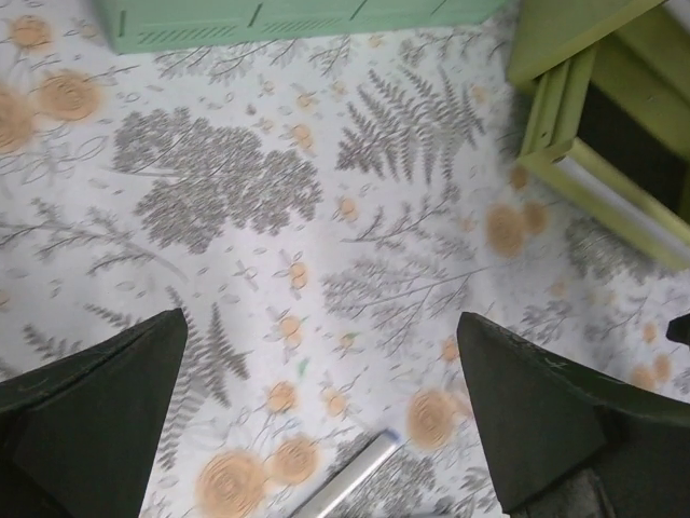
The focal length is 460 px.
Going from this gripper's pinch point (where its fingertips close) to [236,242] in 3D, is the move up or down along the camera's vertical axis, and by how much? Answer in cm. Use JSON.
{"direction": "up", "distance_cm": 3.1}

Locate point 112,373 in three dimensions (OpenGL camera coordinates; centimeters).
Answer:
(-5.0, -2.5, -9.6)

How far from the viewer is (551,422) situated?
0.090 metres

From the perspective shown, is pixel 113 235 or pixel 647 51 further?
pixel 647 51

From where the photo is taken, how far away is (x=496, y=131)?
1.365 feet

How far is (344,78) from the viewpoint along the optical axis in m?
0.346

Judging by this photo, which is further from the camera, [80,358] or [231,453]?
[231,453]

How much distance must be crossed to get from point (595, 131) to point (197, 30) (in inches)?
14.97

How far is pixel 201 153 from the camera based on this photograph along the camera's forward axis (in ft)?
0.932

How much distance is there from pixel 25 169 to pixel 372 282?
0.219 metres

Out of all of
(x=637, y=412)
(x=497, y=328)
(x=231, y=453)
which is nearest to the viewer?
(x=637, y=412)

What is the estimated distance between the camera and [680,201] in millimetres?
514

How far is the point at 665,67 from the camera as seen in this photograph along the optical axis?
39.8 centimetres

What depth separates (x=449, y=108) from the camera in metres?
0.393

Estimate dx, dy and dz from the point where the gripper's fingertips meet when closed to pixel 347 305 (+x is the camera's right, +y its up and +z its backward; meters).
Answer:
(0.010, -0.012, -0.168)

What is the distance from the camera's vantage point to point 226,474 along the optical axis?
26.1 centimetres

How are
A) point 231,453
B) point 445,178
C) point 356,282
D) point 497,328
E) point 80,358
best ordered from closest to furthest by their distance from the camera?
point 80,358, point 497,328, point 231,453, point 356,282, point 445,178

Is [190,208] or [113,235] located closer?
[113,235]

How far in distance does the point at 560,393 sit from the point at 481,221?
31.7cm

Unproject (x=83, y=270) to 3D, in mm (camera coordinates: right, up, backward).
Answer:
(-141, -6, -242)

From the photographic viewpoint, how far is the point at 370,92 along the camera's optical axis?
355mm

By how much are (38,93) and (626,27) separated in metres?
0.418

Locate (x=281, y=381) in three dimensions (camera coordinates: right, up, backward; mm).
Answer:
(-39, -76, -285)

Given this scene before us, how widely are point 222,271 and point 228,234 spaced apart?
23 millimetres

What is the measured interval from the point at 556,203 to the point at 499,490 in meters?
0.378

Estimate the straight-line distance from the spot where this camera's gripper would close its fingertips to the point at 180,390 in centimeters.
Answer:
14.7

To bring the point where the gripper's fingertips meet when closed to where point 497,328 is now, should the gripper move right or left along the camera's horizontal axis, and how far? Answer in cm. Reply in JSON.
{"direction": "right", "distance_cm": 4.9}
